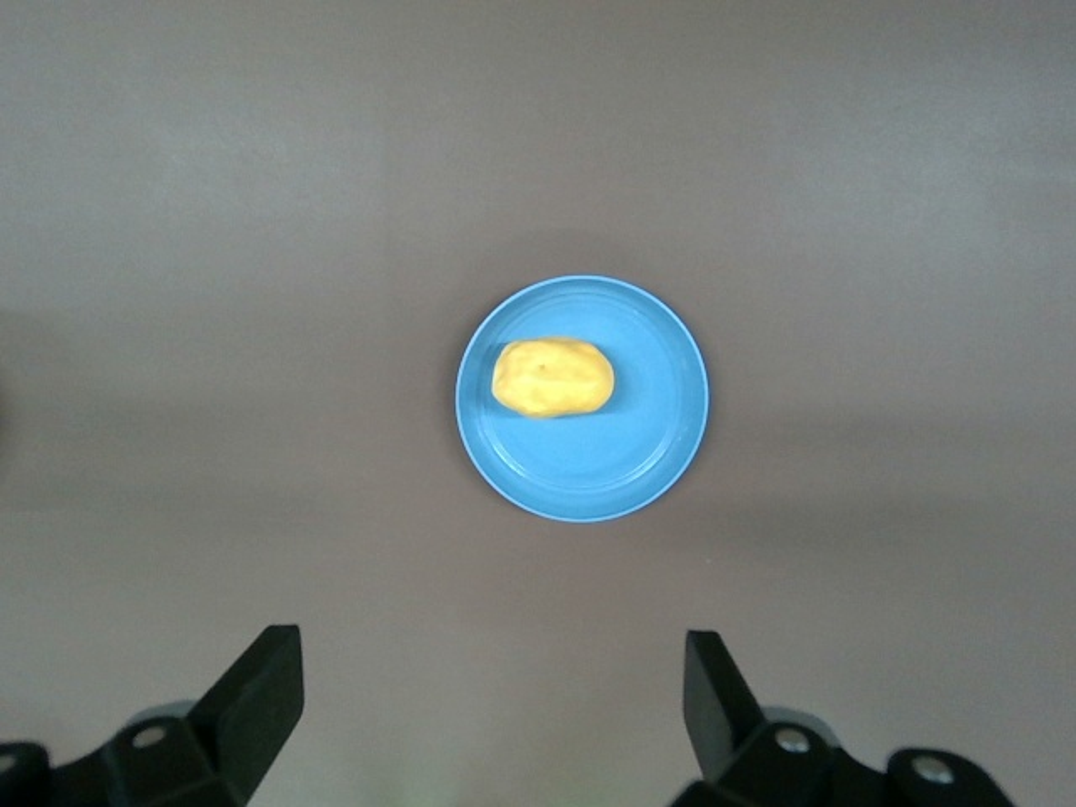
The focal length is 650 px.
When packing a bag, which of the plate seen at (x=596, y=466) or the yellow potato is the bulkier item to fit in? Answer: The plate.
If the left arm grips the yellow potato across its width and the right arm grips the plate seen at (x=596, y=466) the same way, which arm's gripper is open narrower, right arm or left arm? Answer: Left arm.
